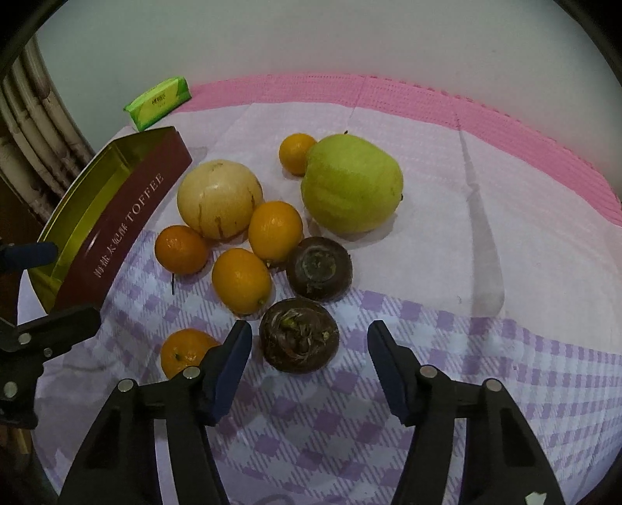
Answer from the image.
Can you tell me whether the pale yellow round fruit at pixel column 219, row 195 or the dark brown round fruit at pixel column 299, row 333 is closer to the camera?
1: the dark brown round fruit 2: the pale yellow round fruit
1
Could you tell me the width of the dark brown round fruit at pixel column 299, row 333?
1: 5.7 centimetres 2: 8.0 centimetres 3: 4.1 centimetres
3
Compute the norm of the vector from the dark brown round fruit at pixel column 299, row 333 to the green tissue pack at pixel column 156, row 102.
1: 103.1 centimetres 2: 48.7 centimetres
2
